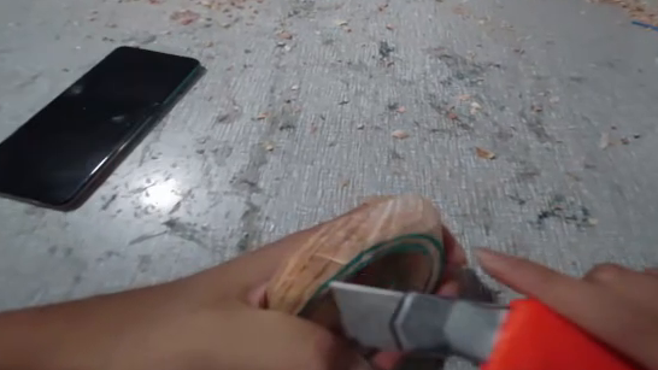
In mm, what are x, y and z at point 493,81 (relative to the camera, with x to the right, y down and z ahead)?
(144, -117, 316)

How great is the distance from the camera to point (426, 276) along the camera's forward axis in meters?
0.194

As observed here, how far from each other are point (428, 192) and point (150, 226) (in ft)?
0.569

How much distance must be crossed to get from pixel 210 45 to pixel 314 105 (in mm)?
132

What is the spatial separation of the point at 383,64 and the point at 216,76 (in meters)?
0.145

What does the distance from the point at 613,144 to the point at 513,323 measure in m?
0.233

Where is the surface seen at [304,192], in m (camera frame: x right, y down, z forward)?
(-0.015, 0.004, 0.272)

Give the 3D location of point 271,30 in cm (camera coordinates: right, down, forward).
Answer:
(-5.8, -19.4, 34.1)

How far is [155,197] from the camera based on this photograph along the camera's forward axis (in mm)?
270

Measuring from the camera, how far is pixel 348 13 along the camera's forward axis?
354 millimetres

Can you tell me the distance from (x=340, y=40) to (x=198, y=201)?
0.219m

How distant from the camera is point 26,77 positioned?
313 mm

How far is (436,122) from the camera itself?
0.295 m

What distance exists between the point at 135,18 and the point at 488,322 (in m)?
0.409

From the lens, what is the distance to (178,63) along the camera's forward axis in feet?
0.997

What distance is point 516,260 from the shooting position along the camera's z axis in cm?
15.4

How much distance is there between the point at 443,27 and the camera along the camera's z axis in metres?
0.347

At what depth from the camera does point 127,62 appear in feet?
0.992
